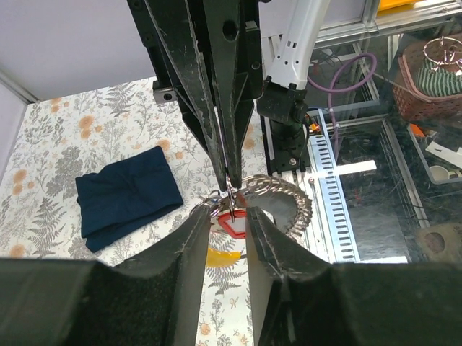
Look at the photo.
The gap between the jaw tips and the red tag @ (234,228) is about 2.7 cm.
